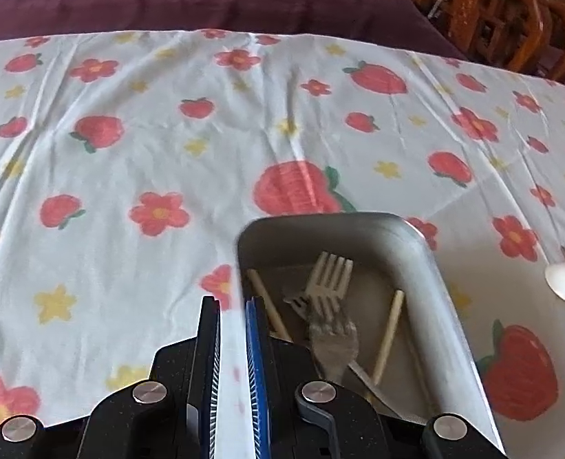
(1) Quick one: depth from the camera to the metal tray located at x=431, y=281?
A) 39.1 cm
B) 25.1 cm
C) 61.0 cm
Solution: B)
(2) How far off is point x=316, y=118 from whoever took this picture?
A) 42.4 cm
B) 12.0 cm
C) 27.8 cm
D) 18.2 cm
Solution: A)
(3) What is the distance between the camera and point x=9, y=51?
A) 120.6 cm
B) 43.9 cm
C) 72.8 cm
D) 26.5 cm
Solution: B)
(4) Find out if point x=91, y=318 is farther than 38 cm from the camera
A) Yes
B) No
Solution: B)
